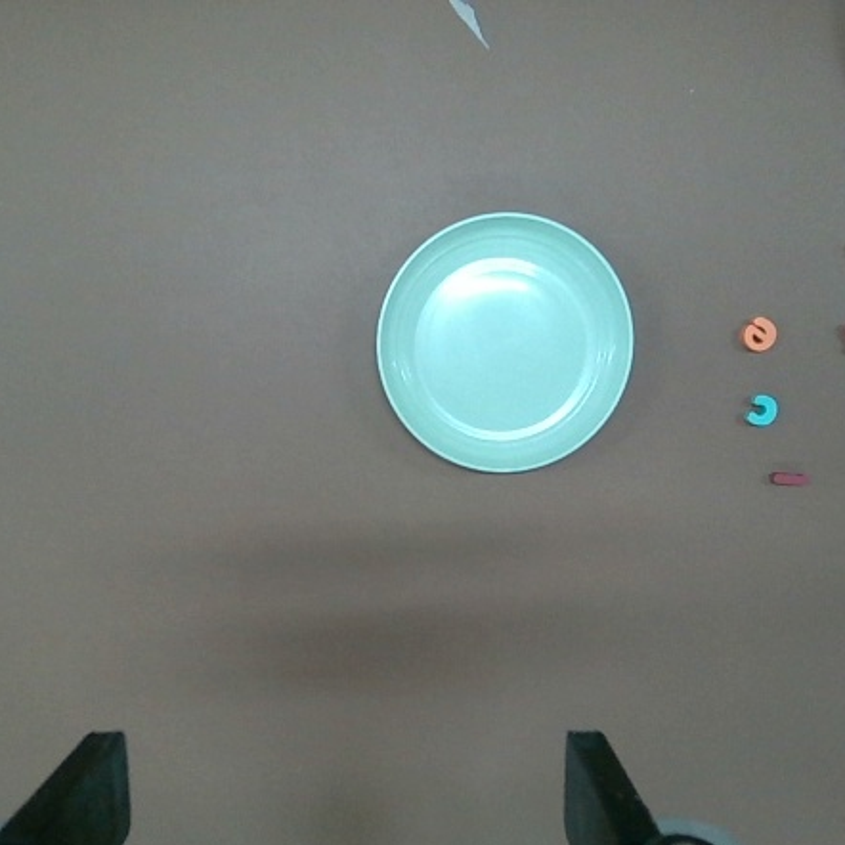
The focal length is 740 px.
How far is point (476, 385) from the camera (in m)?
0.592
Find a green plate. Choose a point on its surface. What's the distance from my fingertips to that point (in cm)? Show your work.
Where the fingertips would meet: at (349, 747), depth ≈ 16.4 cm
Green plate: at (507, 316), depth ≈ 58.4 cm
Forward = object depth - fingertip depth = 58.4 - 16.4 = 42.0 cm
Right of the fingertips ≈ 9.8 cm
Down from the fingertips ≈ -18.1 cm
Total distance = √(forward² + right² + down²) = √(42.0² + 9.8² + (-18.1)²) = 46.8 cm
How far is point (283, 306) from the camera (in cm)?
58.9
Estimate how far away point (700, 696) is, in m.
0.637
